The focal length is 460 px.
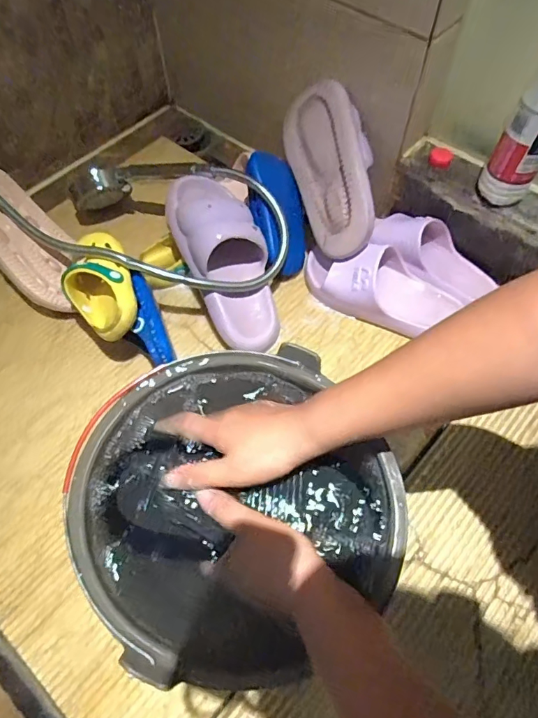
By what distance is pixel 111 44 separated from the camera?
2.679 ft

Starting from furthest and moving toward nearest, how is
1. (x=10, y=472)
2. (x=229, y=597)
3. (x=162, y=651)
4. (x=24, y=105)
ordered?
(x=24, y=105) → (x=10, y=472) → (x=229, y=597) → (x=162, y=651)

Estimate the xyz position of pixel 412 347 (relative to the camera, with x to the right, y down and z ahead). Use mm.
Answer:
(103, -7, 338)

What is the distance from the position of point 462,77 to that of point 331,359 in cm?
40.6

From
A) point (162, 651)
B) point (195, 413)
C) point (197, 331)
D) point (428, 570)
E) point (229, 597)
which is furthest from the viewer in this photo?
point (197, 331)

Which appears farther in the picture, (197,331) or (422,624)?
(197,331)

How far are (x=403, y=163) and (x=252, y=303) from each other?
0.308m

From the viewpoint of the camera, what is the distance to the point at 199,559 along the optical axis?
1.212 ft

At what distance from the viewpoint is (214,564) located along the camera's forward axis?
0.364 metres

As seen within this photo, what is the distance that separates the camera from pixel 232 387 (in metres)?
0.454

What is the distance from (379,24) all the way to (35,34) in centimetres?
50.6

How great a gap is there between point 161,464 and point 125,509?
1.89 inches

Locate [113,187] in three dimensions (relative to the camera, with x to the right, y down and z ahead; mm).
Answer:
(-244, -264, 732)

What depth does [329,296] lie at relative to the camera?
0.681 metres

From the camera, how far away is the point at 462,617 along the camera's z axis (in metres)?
0.476

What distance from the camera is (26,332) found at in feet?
2.210

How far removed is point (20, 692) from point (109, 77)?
3.061 feet

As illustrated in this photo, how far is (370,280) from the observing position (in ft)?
2.112

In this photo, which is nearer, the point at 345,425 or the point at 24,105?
the point at 345,425

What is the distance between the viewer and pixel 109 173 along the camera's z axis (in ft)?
2.361

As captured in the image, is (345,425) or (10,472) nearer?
(345,425)

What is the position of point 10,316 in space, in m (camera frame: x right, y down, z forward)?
(-0.386, -0.062, 0.680)

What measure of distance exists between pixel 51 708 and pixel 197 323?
49.4 cm
